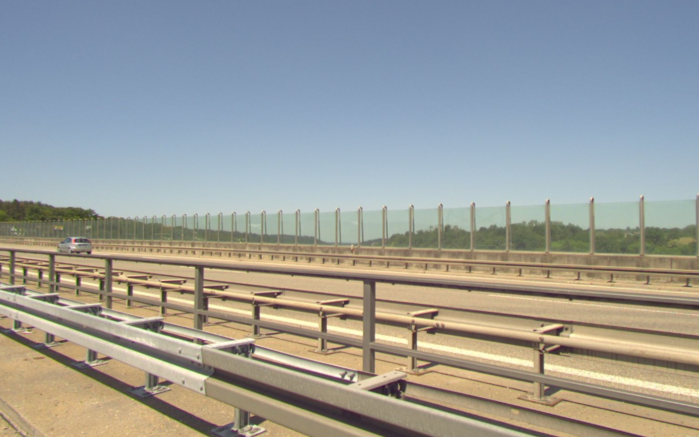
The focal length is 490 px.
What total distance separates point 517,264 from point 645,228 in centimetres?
541

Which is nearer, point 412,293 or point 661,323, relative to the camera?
point 661,323

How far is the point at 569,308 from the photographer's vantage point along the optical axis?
11725 millimetres

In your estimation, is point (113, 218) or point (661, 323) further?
point (113, 218)

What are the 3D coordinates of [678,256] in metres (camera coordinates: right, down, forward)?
(13.28, 1.49, 19.71)

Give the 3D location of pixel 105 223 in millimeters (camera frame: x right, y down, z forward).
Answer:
(-28560, 581, 58492)

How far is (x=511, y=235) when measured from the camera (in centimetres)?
2445

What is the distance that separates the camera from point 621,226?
21.4 metres

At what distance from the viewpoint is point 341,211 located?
3280 centimetres

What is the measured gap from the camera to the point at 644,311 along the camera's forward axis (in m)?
11.5

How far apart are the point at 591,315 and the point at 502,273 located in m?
14.3

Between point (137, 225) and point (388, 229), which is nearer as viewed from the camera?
point (388, 229)

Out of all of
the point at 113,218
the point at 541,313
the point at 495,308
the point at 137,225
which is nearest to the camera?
the point at 541,313

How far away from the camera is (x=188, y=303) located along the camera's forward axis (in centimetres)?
1134

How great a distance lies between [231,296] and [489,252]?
20.2 metres

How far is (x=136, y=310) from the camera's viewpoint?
30.4ft

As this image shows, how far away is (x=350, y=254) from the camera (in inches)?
1241

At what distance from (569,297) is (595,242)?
339 inches

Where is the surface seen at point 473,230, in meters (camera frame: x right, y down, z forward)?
(6.52, 0.62, 25.79)

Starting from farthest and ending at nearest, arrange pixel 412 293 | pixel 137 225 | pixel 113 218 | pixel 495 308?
pixel 113 218
pixel 137 225
pixel 412 293
pixel 495 308

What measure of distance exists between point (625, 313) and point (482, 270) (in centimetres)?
1406

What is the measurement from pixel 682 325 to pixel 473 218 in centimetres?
1657

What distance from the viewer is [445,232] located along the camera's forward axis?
2741cm
